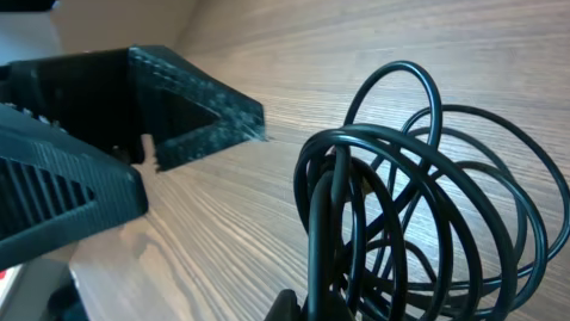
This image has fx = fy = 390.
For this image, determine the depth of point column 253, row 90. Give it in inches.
The camera sees point column 253, row 90 at a depth of 22.3 in.
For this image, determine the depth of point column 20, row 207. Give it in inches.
The camera sees point column 20, row 207 at a depth of 5.0 in.
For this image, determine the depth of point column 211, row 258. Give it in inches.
The camera sees point column 211, row 258 at a depth of 18.9 in.
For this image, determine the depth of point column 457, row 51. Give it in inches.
The camera sees point column 457, row 51 at a depth of 12.9 in.
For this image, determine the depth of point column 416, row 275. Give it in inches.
The camera sees point column 416, row 275 at a depth of 11.0 in.
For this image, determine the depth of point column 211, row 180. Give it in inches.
The camera sees point column 211, row 180 at a depth of 21.8 in.
